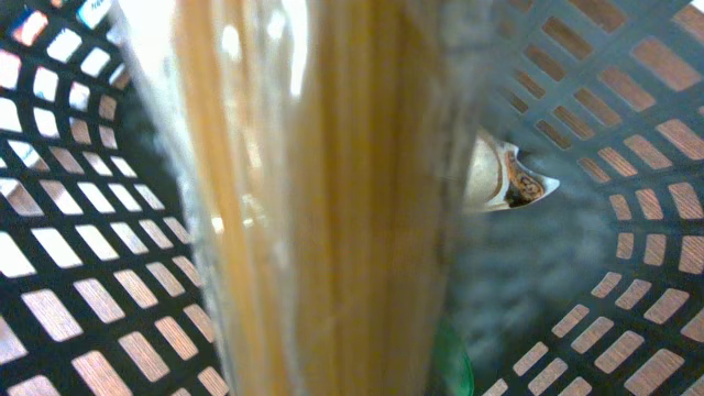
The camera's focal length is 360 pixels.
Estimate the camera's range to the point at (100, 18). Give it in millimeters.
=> 243 millimeters
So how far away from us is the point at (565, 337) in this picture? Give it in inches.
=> 8.8 inches
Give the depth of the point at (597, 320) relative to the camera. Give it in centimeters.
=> 21.2 centimeters
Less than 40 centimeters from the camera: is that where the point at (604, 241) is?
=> yes
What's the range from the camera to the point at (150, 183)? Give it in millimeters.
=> 270 millimeters
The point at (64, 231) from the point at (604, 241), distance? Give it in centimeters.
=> 32.7 centimeters
